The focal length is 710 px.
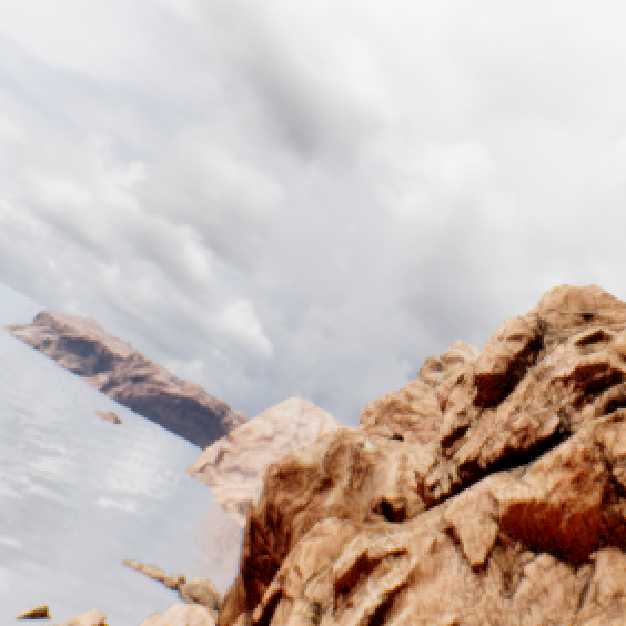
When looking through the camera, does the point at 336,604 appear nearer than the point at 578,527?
No

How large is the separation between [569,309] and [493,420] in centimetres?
730

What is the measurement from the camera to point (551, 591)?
77.6ft

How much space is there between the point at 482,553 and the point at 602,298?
1487cm

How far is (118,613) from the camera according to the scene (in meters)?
85.8

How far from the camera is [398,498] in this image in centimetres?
3292

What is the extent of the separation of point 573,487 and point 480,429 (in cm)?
540

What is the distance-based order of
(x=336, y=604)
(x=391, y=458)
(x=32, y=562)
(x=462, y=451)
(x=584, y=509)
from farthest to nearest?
(x=32, y=562) > (x=391, y=458) > (x=462, y=451) > (x=336, y=604) > (x=584, y=509)

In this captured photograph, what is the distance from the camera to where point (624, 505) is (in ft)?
78.7

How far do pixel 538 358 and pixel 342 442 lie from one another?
15.9m

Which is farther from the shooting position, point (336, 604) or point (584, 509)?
point (336, 604)

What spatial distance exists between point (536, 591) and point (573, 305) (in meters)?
13.7

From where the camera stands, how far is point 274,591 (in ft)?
103

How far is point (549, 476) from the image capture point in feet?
81.7

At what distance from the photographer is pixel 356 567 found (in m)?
25.6

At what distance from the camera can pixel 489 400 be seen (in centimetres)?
2959

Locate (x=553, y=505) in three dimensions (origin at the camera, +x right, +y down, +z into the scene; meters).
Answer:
(8.43, 6.57, 24.51)

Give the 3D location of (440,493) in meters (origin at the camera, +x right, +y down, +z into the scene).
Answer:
(5.46, 7.17, 29.60)

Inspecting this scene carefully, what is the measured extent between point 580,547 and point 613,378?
6.31 metres

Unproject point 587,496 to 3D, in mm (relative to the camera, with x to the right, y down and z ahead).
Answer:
(9509, 6284, 24155)

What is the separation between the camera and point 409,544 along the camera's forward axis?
2497 cm

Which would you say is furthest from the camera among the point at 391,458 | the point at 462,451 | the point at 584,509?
the point at 391,458

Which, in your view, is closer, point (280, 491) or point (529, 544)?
point (529, 544)
